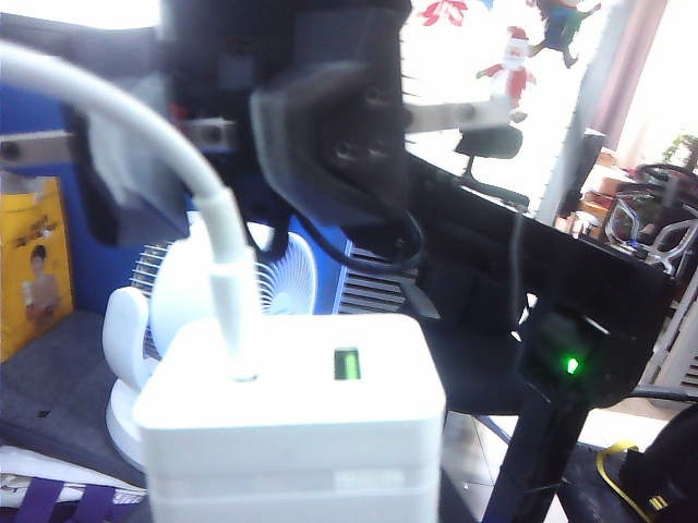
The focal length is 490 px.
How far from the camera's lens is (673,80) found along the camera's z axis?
10.042ft

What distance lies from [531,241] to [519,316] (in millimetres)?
50

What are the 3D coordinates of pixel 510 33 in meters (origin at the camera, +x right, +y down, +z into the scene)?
(0.539, -0.814, 1.760)

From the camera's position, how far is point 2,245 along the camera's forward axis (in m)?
0.660

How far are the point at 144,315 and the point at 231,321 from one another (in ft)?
1.651

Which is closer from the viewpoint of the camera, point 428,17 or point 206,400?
point 206,400

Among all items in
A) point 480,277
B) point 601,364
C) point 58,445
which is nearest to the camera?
point 480,277

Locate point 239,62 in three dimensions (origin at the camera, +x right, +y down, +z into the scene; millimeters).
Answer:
(-36, -61, 152)

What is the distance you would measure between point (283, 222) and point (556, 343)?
24.4 centimetres

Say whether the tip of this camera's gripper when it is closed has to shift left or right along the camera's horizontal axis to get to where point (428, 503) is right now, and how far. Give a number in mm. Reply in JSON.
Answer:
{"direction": "right", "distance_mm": 20}

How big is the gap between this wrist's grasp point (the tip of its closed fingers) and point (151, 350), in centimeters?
52.7

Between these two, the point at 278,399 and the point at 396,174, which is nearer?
the point at 278,399

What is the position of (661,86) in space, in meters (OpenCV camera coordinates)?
(1.897, -1.106, 3.110)

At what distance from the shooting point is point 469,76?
1818mm

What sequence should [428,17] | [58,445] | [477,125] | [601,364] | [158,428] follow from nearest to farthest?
[158,428], [477,125], [601,364], [58,445], [428,17]

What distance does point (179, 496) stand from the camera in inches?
2.95

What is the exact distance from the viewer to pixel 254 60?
0.151m

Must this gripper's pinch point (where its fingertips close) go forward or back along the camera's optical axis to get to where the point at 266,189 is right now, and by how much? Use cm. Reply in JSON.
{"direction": "forward", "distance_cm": 6.9}

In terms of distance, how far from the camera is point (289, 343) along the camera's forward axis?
0.091 metres

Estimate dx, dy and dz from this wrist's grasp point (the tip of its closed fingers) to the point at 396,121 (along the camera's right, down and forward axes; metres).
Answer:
(0.021, -0.080, 0.053)

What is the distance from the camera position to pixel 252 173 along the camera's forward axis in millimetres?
162

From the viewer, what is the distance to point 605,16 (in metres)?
1.727

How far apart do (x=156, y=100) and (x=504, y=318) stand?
0.246 meters

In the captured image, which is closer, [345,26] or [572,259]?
[345,26]

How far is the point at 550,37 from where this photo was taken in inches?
69.52

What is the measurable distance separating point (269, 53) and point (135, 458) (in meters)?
0.588

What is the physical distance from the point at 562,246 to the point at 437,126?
179 mm
